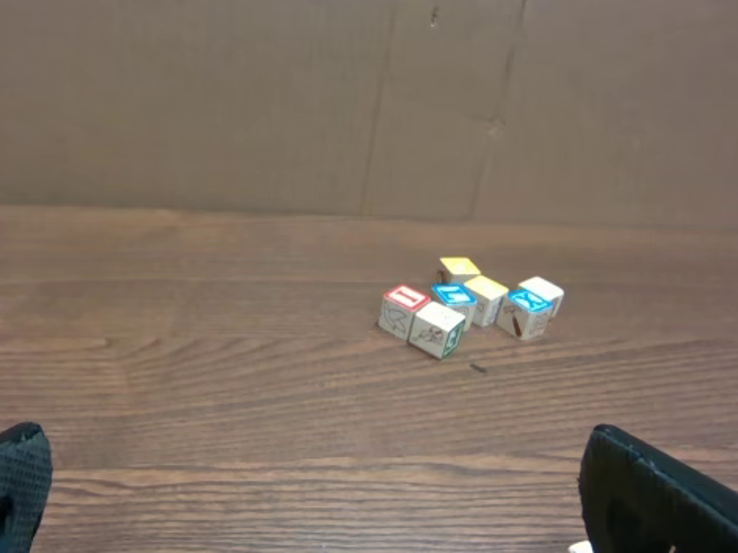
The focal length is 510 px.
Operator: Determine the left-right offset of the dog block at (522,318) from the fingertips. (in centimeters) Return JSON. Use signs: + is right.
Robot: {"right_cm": 18.2}
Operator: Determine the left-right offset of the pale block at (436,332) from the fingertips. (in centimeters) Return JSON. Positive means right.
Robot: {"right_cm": 10.0}
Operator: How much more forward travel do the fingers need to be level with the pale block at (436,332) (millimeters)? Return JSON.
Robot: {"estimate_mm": 263}
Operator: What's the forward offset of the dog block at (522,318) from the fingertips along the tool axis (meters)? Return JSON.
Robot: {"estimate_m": 0.299}
